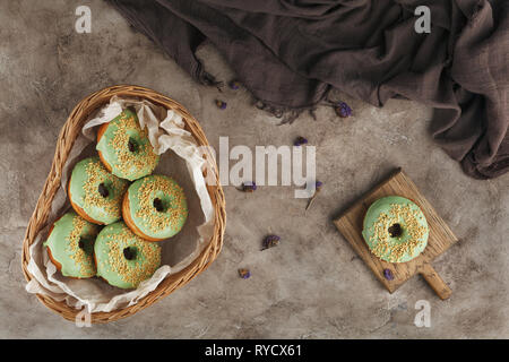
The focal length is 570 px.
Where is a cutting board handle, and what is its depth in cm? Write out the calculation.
Pixel: (436, 282)
Opposite edges: (423, 265), (448, 298)
Span in pixels = sqrt((448 - 423)^2 + (298 - 265)^2) = 41 px
Physical span: about 5.6 cm
Depth = focal length * physical span / span in pixels = 570 * 5.6 / 41 = 77.9 cm
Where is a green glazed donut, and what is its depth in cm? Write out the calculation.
Pixel: (126, 147)
Opposite edges: (112, 120), (141, 177)
Span in pixels = sqrt((141 - 112)^2 + (177 - 120)^2) = 64 px
Physical span: about 7.3 cm
Depth = focal length * physical span / span in pixels = 570 * 7.3 / 64 = 65.0 cm
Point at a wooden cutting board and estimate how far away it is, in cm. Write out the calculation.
Pixel: (399, 268)
Opposite edges: (364, 196), (450, 294)
Span in pixels = sqrt((450 - 364)^2 + (294 - 196)^2) = 130 px
Physical span: about 17.3 cm
Depth = focal length * physical span / span in pixels = 570 * 17.3 / 130 = 75.9 cm
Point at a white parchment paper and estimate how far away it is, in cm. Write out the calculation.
Pixel: (173, 248)
Opposite edges: (74, 307), (182, 121)
Span in pixels = sqrt((182 - 74)^2 + (307 - 121)^2) = 215 px
Physical span: about 25.5 cm
Depth = focal length * physical span / span in pixels = 570 * 25.5 / 215 = 67.6 cm
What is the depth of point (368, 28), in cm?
71.3
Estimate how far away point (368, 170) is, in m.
0.762
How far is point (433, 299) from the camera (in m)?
0.789
